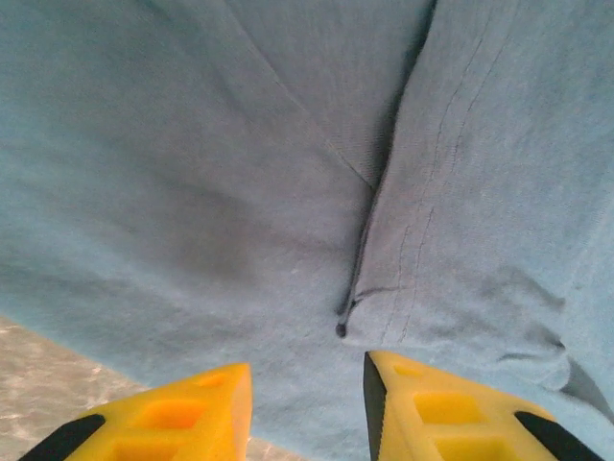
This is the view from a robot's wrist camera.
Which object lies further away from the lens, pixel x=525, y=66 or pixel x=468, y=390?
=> Pixel x=525, y=66
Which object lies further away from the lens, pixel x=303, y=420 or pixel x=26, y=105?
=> Pixel x=303, y=420
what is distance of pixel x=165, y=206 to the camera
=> 10.0cm
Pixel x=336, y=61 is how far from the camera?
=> 9.1cm
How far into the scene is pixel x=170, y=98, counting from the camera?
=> 8.7cm
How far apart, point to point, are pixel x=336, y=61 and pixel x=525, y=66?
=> 5.3cm
